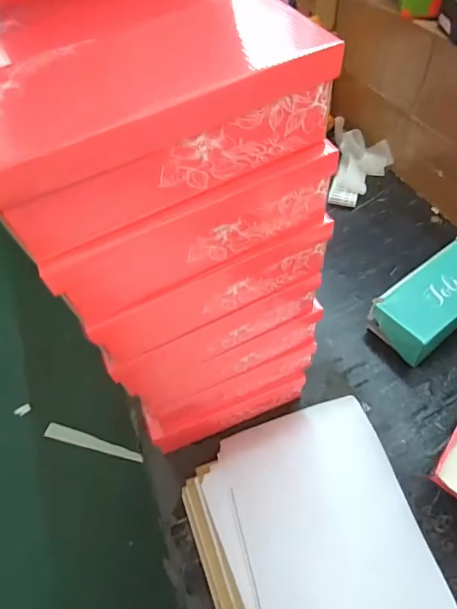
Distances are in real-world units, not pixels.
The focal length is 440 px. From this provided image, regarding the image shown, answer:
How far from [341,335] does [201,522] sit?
1.504ft

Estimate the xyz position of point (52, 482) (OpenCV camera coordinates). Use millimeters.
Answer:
(-634, 635, 1705)

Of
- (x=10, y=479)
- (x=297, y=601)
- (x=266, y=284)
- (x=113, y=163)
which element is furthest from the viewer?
(x=10, y=479)

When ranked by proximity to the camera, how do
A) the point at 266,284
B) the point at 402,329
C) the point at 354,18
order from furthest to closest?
the point at 354,18, the point at 402,329, the point at 266,284

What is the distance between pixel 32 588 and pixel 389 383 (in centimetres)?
140.9

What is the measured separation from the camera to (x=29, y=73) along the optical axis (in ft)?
1.07

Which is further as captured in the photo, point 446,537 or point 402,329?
point 402,329

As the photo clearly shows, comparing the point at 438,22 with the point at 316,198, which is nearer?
the point at 316,198

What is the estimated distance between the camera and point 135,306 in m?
0.45

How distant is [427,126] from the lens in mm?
1052

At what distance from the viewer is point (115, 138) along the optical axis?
29.2 centimetres

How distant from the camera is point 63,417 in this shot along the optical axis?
1.81m

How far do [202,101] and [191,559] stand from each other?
0.71m

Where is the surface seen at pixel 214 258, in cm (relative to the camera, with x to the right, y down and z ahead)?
(-1.4, -4.8, 44.5)

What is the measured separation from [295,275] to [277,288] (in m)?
0.03

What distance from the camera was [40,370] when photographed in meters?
1.85

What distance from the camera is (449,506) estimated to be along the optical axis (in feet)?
2.49

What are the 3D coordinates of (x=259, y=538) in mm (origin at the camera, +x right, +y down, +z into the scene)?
(50, 359, 719)

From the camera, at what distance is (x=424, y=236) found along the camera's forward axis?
1095mm

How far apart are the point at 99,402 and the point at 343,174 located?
1.32 meters

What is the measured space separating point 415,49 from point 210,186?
36.55 inches

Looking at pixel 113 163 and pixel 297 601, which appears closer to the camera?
pixel 113 163

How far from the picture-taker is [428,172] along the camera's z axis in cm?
112.8
